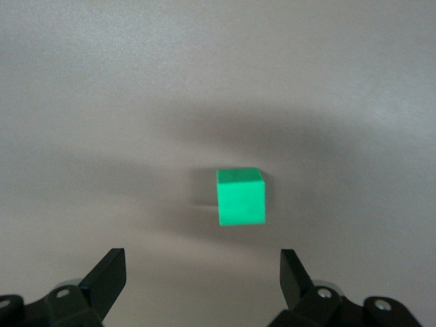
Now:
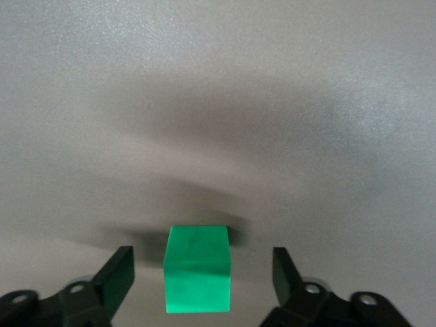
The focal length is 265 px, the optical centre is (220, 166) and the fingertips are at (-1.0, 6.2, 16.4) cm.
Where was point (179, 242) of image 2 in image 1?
[224, 176]
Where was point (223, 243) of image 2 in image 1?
[256, 174]
